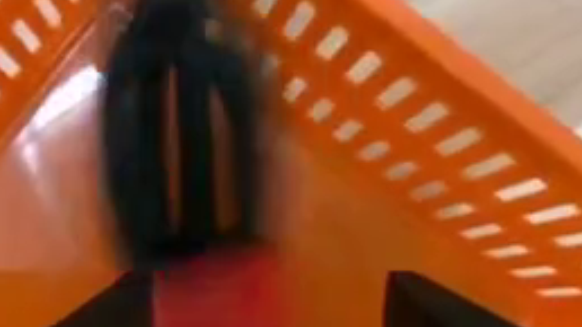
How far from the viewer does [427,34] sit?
117 mm

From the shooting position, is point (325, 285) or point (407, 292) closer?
point (407, 292)

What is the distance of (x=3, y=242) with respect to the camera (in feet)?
0.51

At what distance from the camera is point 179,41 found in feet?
0.40

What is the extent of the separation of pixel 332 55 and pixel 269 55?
0.02m

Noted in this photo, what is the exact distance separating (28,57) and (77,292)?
53 mm

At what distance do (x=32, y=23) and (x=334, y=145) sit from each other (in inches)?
2.71

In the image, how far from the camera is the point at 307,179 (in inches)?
6.65

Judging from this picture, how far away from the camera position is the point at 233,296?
0.12 metres

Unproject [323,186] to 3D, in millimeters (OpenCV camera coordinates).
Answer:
(7, 5, 169)

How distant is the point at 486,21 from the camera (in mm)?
186

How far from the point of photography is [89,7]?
157 millimetres

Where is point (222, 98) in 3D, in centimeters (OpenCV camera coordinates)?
(-1.2, -1.1, 12.5)

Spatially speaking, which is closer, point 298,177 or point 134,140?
point 134,140

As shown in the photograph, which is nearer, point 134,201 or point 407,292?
point 407,292

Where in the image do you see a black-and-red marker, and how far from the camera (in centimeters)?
(201, 226), 12.3 centimeters

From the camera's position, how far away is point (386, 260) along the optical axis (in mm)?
170
